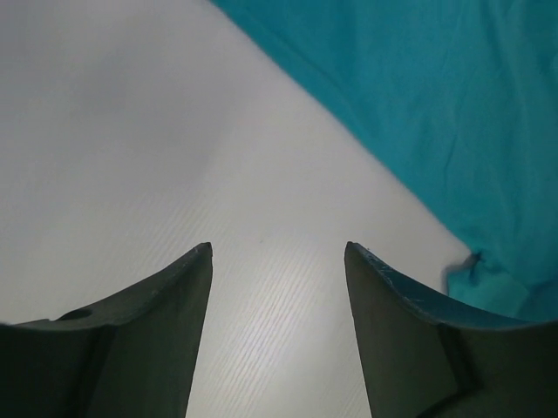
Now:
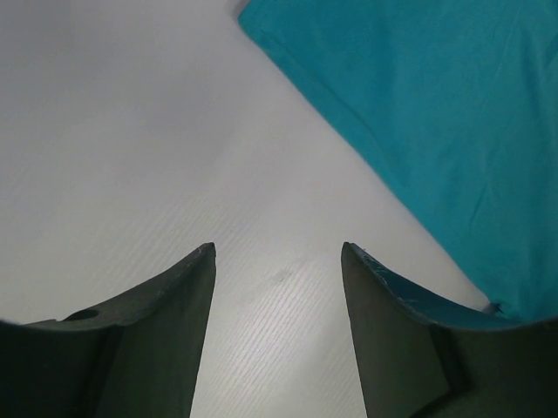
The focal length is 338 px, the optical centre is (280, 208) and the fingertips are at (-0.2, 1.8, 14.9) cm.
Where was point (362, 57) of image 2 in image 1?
[321, 11]
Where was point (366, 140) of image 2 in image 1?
[333, 95]
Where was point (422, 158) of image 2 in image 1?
[390, 111]
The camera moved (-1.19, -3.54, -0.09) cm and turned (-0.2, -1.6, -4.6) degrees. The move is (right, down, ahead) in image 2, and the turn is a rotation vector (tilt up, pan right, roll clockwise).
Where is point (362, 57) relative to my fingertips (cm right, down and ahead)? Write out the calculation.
In image 1: (321, 11)
Lens distortion: small
Without the rotation = (321, 11) rotated by (0.2, 1.6, 4.6) degrees = (347, 13)
Parallax in y = 13 - 57 = -44 px
Pixels from centre = 13 - 208 = -195 px
Depth = (focal length * move down - pixels from centre * move ahead) / parallax = (338 * (-3.54) - (-195) * (-0.09)) / (-44) = (-1196.52 - 17.55) / (-44) = -1214.07 / (-44) = 27.6 cm
Right of the camera = (x - centre x) * depth / focal length = (362 - 280) * 27.6 / 338 = 6.7 cm
Down from the camera = (y - centre y) * depth / focal length = (57 - 208) * 27.6 / 338 = -12.3 cm
From the fingertips = (right, down, depth) - fingertips = (6.7, -12.3, 27.6) - (-0.2, 1.8, 14.9) = (6.9, -14.1, 12.7) cm
Between the fingers? no
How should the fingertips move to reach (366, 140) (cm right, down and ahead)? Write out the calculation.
In image 1: (333, 95)
Lens distortion: small
Without the rotation = (333, 95) rotated by (0.2, 1.6, 4.6) degrees = (352, 98)
Parallax in y = 98 - 140 = -42 px
Pixels from centre = 98 - 208 = -110 px
Depth = (focal length * move down - pixels from centre * move ahead) / parallax = (338 * (-3.54) - (-110) * (-0.09)) / (-42) = (-1196.52 - 9.9) / (-42) = -1206.42 / (-42) = 28.7 cm
Right of the camera = (x - centre x) * depth / focal length = (366 - 280) * 28.7 / 338 = 7.3 cm
Down from the camera = (y - centre y) * depth / focal length = (140 - 208) * 28.7 / 338 = -5.8 cm
From the fingertips = (right, down, depth) - fingertips = (7.3, -5.8, 28.7) - (-0.2, 1.8, 14.9) = (7.5, -7.6, 13.8) cm
Between the fingers? no
